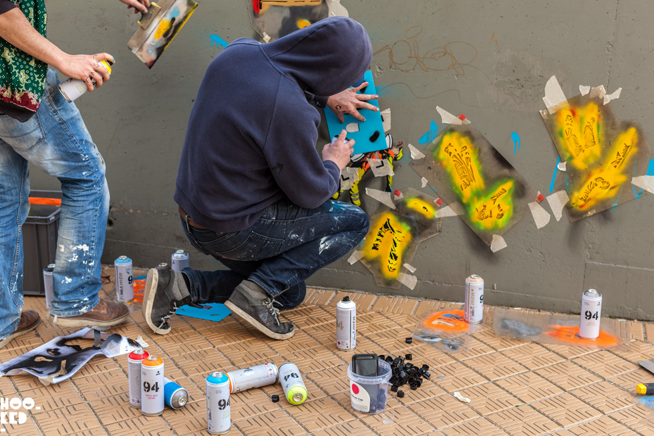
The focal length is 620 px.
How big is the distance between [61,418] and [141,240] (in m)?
1.84

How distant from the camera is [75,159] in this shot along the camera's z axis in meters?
3.08

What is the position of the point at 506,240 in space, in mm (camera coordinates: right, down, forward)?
(1070, 133, 3701)

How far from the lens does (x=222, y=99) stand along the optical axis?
2845 mm

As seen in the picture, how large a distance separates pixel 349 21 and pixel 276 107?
532mm

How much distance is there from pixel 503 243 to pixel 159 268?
200 centimetres

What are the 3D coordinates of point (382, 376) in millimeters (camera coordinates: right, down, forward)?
(237, 678, 2656)

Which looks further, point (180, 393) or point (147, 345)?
point (147, 345)

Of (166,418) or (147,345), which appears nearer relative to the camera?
(166,418)

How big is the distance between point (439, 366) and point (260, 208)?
46.8 inches

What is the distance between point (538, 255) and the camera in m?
3.68

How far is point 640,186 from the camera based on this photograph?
3.47m

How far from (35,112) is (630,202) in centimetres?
314

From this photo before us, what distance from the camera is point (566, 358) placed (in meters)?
3.18

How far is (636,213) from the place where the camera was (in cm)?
350

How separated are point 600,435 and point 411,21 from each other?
2329 millimetres

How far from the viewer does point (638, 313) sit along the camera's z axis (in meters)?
3.61

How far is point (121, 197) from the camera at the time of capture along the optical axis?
429 centimetres

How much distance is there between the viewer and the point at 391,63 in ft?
11.9

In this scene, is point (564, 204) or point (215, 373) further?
point (564, 204)

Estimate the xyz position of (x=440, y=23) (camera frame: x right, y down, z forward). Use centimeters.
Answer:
(64, -109, 350)
